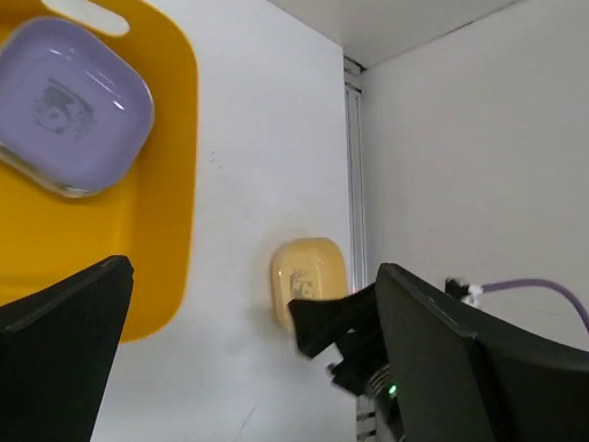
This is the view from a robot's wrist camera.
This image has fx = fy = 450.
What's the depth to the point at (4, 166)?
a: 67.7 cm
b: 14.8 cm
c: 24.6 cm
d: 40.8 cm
d

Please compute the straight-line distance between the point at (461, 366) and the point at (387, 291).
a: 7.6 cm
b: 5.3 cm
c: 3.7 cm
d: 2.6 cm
b

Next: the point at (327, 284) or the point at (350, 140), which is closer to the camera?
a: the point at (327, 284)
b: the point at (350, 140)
a

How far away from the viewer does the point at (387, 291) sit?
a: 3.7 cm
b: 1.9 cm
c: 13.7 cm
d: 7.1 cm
c

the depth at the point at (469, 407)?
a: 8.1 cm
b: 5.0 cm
a

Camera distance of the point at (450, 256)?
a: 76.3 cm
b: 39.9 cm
a

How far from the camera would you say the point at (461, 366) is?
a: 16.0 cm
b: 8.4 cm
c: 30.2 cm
b

